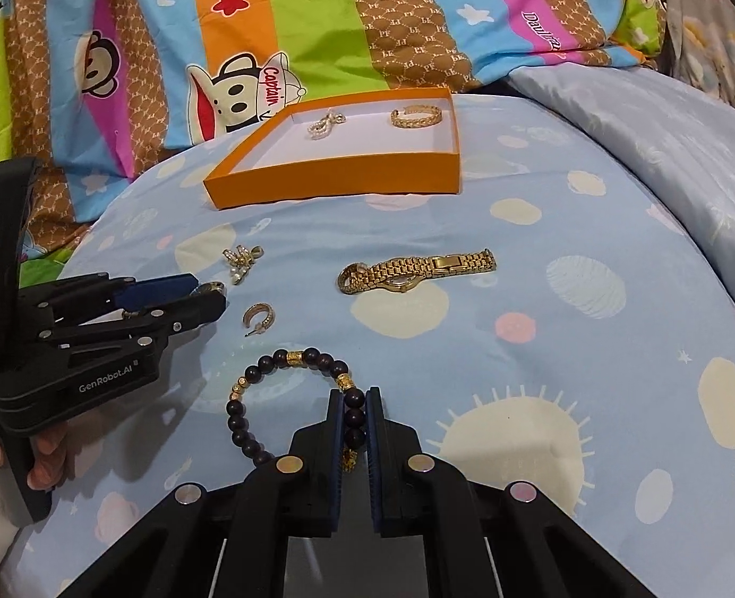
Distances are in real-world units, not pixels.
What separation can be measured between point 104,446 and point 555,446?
9.14 inches

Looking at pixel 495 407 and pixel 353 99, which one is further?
pixel 353 99

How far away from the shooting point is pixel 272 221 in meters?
0.231

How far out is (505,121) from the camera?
0.303 metres

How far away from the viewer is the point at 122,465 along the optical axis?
12.4 cm

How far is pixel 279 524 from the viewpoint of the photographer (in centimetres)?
5.7

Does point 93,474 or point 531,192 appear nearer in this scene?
point 93,474

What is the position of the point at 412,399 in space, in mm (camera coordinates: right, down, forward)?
(19, 41, 129)

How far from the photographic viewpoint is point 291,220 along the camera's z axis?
22.6 cm

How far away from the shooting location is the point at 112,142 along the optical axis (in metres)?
0.484

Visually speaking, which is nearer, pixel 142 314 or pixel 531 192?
pixel 142 314

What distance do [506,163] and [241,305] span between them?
22.8 centimetres

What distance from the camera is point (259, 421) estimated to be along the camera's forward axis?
13.3cm

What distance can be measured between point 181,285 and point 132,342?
8.6 centimetres

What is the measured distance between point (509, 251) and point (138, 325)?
0.638 ft

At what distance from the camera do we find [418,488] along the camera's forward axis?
0.071 m

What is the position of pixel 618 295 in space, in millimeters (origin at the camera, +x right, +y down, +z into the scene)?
(136, -4, 141)

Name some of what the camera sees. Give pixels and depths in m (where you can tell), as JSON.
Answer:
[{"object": "gold watch", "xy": [408, 273], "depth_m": 0.172}, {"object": "gold bangle", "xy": [416, 116]}, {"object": "orange box", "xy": [333, 177], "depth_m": 0.226}, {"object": "dark bead bracelet", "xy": [270, 382]}, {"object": "gold hoop earring", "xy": [260, 316]}]
